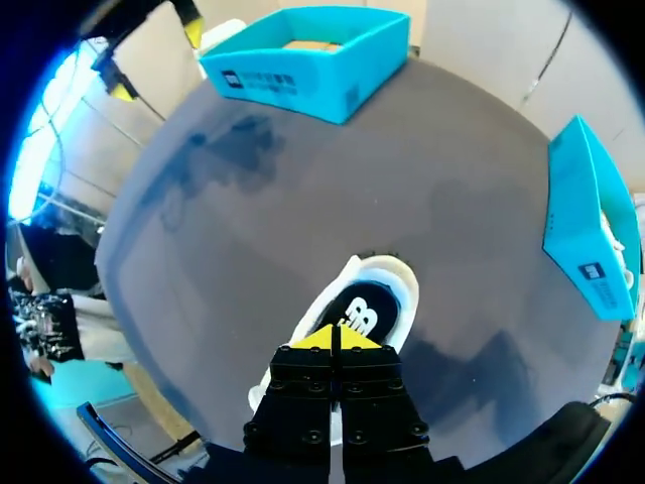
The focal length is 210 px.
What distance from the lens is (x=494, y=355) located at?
217mm

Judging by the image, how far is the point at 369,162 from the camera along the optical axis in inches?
11.51

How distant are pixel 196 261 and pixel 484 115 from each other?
2.002 feet

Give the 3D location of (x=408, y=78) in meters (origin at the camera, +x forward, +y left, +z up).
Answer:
(0.327, -0.153, 0.363)

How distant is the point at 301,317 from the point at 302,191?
0.173 metres

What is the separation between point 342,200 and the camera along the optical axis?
28.5 centimetres

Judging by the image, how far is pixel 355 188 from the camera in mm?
287

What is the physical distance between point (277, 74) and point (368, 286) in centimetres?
33.9

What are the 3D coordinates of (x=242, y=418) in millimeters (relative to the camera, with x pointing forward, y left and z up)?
(233, 153, -276)

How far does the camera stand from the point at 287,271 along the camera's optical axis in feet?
0.897

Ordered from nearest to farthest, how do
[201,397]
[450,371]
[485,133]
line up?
[450,371] → [201,397] → [485,133]

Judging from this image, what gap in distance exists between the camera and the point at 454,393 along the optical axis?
0.215 metres

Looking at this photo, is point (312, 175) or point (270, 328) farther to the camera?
point (312, 175)

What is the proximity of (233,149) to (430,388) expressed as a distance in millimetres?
503

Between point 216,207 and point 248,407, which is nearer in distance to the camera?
point 248,407

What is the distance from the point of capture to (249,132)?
1.096 ft

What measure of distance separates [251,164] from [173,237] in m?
0.200

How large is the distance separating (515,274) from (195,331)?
0.512m

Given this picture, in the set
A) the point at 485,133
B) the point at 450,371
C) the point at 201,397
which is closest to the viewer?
the point at 450,371

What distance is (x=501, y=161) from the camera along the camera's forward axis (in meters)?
0.272

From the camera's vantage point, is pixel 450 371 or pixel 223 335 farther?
pixel 223 335

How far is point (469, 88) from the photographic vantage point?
12.30 inches

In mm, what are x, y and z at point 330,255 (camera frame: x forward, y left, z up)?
(272, 9, -10)
